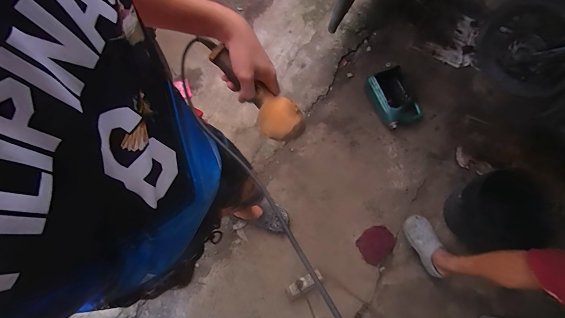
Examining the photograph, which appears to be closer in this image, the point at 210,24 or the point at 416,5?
the point at 210,24

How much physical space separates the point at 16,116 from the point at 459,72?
69.94 inches

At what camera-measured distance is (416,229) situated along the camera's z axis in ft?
3.92

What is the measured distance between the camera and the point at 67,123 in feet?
0.72

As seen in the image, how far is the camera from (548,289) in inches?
33.43

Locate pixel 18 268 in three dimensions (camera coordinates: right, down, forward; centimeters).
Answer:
(-17.0, 7.0, 19.4)

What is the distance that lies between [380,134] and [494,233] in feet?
1.99

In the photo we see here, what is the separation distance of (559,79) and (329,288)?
4.122 ft

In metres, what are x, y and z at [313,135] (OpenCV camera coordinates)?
(0.149, -0.111, 1.454)

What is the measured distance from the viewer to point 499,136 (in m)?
1.41

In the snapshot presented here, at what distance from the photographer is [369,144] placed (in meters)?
1.43

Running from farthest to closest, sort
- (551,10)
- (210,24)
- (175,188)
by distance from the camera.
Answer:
(551,10), (210,24), (175,188)

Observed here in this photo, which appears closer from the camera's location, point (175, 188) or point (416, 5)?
point (175, 188)

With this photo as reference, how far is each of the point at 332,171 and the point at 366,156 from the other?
0.626 ft

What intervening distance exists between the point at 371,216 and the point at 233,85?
101.8 cm

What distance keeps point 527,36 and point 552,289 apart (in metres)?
1.03

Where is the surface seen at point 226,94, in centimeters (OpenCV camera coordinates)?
(-26.9, -31.0, 145.8)

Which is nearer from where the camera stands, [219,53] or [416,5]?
[219,53]

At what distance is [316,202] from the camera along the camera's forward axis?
4.331 feet

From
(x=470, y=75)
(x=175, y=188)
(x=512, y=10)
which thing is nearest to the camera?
(x=175, y=188)

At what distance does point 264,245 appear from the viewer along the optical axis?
4.248 ft

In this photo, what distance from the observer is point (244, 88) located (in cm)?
47.9

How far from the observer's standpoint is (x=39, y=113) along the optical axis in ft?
0.65
